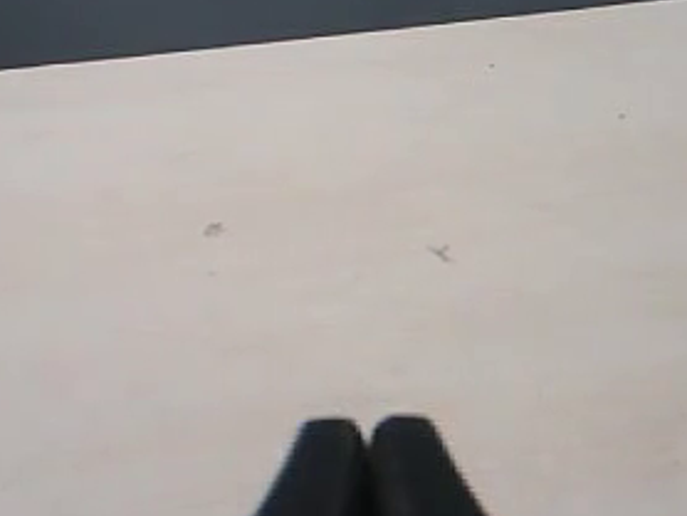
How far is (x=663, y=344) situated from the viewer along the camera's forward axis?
44.4cm

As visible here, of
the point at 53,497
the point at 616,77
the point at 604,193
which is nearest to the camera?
the point at 53,497

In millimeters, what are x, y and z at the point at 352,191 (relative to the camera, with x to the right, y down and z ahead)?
(4, -30, 551)

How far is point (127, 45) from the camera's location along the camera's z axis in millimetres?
1093

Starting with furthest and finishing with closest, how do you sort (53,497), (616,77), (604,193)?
(616,77), (604,193), (53,497)

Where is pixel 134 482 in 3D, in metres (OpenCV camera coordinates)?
(-0.068, 0.073, 0.405)

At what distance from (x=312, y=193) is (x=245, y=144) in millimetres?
62

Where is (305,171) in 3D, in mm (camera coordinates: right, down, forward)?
(-18, -41, 569)

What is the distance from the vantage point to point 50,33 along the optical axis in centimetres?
107.9

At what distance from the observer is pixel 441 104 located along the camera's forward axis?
61.7 cm

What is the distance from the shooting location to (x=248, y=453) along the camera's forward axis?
41.2 centimetres

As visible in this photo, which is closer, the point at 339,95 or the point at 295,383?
the point at 295,383

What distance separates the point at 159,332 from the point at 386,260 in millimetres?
98

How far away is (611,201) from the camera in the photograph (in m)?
0.531

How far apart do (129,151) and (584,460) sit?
29.7cm

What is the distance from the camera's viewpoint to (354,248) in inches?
20.22

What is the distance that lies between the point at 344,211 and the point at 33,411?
166 mm

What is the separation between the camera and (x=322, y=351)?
1.496ft

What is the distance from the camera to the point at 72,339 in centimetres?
47.5

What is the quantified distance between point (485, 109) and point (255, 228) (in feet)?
0.484

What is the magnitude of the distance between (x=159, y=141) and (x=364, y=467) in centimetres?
51.3

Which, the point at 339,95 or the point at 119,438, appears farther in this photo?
the point at 339,95

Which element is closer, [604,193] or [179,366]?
[179,366]
